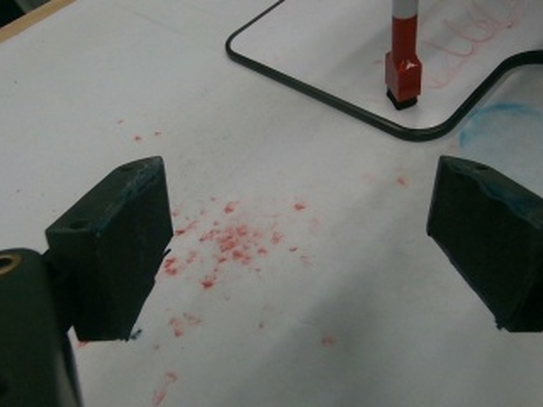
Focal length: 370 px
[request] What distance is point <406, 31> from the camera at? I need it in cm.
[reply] 15.5 centimetres.
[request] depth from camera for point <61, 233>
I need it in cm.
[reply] 7.4 centimetres.
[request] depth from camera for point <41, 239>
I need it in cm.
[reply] 18.3 centimetres.
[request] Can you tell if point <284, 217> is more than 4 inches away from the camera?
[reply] Yes.
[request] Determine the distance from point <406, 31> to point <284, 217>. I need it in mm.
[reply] 95 millimetres.
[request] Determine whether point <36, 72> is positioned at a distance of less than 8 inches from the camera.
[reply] No.
